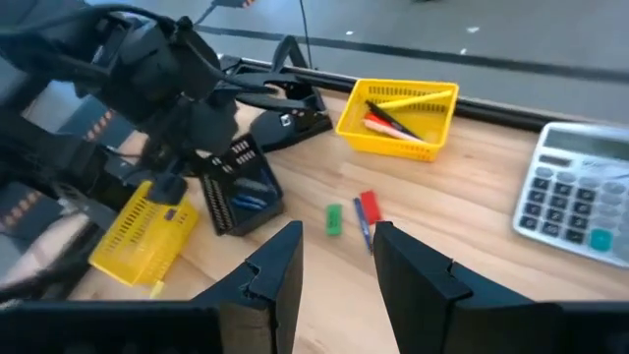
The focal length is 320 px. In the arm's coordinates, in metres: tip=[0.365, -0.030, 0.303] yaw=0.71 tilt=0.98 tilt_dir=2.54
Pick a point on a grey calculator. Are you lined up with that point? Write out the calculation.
Grey calculator: pixel (582, 195)
Going straight down, the gripper lands at: (417, 337)
Offset right in the picture ~ 0.205 m
Offset up in the picture ~ 0.136 m
Picture right, in the arm's axes = (cos(yaw), sin(yaw)) = (cos(0.71), sin(0.71)) = (0.758, 0.652)
Picture up, in the arm's axes = (-sin(yaw), cos(yaw)) = (-0.652, 0.758)
Move = offset right * picture right + offset up * picture up = 0.205 * (0.758, 0.652) + 0.136 * (-0.652, 0.758) = (0.067, 0.237) m
Goal = tip + move = (0.365, -0.030) + (0.067, 0.237) = (0.432, 0.207) m
Distance to move = sqrt(0.067**2 + 0.237**2) = 0.246 m
Lined up (within 0.02 m)? 0.246 >= 0.02, so no
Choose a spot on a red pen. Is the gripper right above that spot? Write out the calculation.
Red pen: pixel (378, 125)
Going straight down, the gripper lands at: (417, 337)
Offset right in the picture ~ -0.008 m
Offset up in the picture ~ 0.301 m
Picture right, in the arm's axes = (cos(yaw), sin(yaw)) = (cos(0.71), sin(0.71)) = (0.758, 0.652)
Picture up, in the arm's axes = (-sin(yaw), cos(yaw)) = (-0.652, 0.758)
Move = offset right * picture right + offset up * picture up = -0.008 * (0.758, 0.652) + 0.301 * (-0.652, 0.758) = (-0.202, 0.223) m
Goal = tip + move = (0.365, -0.030) + (-0.202, 0.223) = (0.163, 0.193) m
Distance to move = sqrt((-0.202)**2 + 0.223**2) = 0.301 m
Lined up (within 0.02 m)? 0.301 >= 0.02, so no
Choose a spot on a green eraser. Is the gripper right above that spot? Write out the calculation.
Green eraser: pixel (334, 218)
Going straight down, the gripper lands at: (417, 337)
Offset right in the picture ~ -0.089 m
Offset up in the picture ~ 0.157 m
Picture right, in the arm's axes = (cos(yaw), sin(yaw)) = (cos(0.71), sin(0.71)) = (0.758, 0.652)
Picture up, in the arm's axes = (-sin(yaw), cos(yaw)) = (-0.652, 0.758)
Move = offset right * picture right + offset up * picture up = -0.089 * (0.758, 0.652) + 0.157 * (-0.652, 0.758) = (-0.170, 0.061) m
Goal = tip + move = (0.365, -0.030) + (-0.170, 0.061) = (0.195, 0.031) m
Distance to move = sqrt((-0.170)**2 + 0.061**2) = 0.181 m
Lined up (within 0.02 m)? 0.181 >= 0.02, so no
